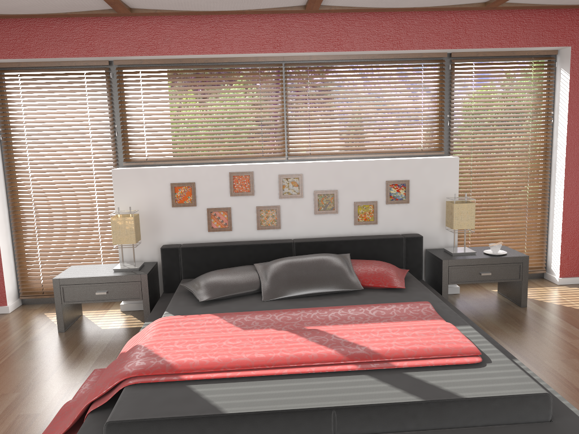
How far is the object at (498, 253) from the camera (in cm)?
408.6
